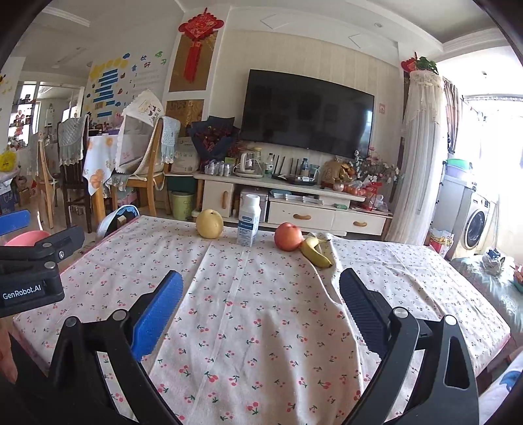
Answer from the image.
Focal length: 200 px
From the lens, the white bottle seen at <249, 213> is about 0.522 meters away.
The true length of the white bottle seen at <249, 213>, not its pixel size, is 0.143 meters.
From the image, the width of the white bottle seen at <249, 213> is estimated at 0.054 meters.
The real width of the apple seen at <209, 222> is roughly 0.078 meters.
Relative to the camera, the banana seen at <307, 247> sits at a depth of 0.522 meters.
